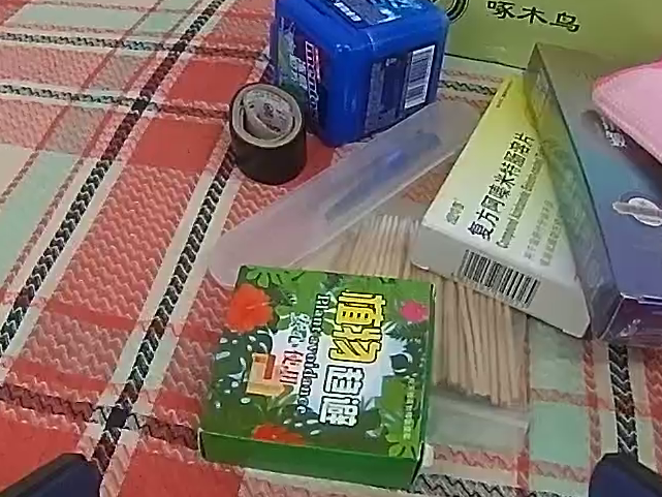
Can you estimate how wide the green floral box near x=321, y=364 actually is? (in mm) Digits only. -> 61
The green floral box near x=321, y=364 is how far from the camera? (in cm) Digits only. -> 21
